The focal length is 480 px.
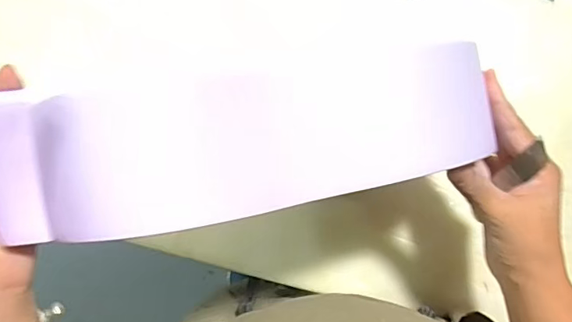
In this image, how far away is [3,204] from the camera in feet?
0.734

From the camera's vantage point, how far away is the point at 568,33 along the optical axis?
1.453 feet

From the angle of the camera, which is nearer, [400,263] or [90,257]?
[400,263]

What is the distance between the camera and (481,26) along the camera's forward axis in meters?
0.448

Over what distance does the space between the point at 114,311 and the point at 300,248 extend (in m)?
0.418

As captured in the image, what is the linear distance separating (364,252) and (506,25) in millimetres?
262

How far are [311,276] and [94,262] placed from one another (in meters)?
0.411

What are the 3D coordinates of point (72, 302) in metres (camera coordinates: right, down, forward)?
(-0.289, 0.195, 0.701)

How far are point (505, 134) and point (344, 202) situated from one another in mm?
176

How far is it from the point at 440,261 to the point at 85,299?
51.6cm

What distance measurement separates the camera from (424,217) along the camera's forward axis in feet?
1.424

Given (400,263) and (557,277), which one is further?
(400,263)

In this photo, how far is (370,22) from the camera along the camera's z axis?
45.9cm

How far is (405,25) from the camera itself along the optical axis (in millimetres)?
454

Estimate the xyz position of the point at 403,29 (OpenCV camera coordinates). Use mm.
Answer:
(116, -129, 454)

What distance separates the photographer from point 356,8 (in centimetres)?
46.5

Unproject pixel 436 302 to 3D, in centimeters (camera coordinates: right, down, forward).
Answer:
(14.2, 13.3, 43.5)

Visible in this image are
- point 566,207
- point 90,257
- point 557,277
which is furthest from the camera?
point 90,257

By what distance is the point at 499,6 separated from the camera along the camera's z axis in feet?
1.470

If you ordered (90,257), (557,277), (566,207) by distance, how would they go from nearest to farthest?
1. (557,277)
2. (566,207)
3. (90,257)

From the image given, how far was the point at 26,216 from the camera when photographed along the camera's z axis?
0.227m

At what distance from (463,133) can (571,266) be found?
0.243 meters

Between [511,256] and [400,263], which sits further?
[400,263]
